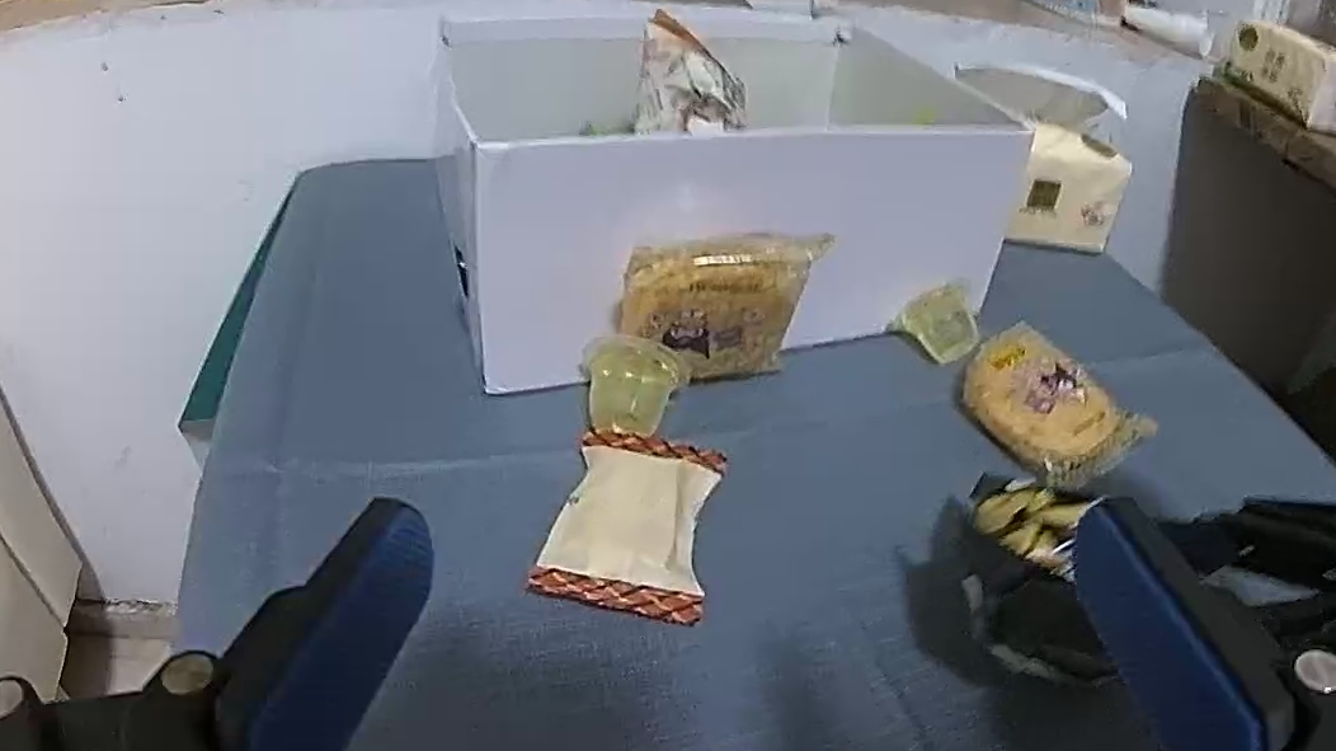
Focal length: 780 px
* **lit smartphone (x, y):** No lit smartphone in view
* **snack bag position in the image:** (690, 78)
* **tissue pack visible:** Yes
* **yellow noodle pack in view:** Yes
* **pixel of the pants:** Not found
